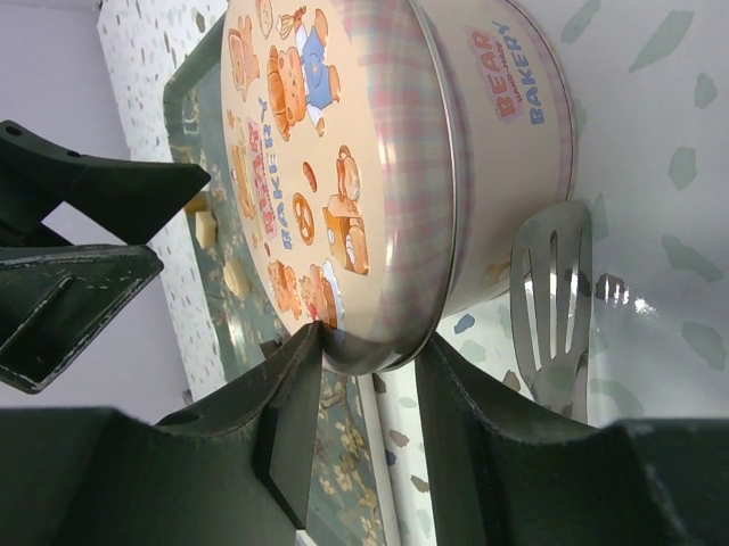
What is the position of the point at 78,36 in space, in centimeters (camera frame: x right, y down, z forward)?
(-50.8, -41.8, 76.1)

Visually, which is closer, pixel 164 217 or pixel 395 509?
pixel 164 217

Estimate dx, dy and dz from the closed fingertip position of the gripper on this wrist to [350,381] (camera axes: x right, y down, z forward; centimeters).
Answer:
(-1.5, 5.3, 16.3)

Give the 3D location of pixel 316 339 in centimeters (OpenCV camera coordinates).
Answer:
(-1.6, 1.7, 12.8)

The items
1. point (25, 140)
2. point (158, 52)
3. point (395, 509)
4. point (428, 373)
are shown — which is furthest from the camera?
point (158, 52)

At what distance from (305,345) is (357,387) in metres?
0.19

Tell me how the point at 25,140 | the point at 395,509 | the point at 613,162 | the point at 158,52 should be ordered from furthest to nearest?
the point at 158,52 > the point at 395,509 > the point at 25,140 > the point at 613,162

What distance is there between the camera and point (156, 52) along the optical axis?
1.636 feet

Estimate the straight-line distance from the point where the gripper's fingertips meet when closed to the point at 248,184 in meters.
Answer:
0.07

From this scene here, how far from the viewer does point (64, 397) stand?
2.665ft

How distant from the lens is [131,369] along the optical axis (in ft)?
2.86

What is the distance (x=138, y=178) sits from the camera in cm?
26.1

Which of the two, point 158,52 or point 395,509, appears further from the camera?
point 158,52

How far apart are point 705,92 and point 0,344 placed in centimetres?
26.9

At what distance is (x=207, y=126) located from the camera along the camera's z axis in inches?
16.16

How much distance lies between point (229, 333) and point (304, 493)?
44.4 cm

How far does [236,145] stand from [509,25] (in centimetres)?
10.1

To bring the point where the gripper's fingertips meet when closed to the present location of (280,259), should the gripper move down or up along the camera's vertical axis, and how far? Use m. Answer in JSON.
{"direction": "up", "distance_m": 0.025}

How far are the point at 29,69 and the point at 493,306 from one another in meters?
0.89

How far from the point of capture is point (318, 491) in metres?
0.42

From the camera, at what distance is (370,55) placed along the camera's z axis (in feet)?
0.32

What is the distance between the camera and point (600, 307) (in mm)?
157

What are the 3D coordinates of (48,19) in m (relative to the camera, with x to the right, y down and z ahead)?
(-0.539, -0.431, 0.735)

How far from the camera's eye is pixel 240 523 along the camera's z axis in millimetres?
65

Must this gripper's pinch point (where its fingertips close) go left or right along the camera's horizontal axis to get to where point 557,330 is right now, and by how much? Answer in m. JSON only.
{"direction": "right", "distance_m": 0.063}

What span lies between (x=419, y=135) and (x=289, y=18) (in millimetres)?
51

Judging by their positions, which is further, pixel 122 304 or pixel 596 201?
pixel 122 304
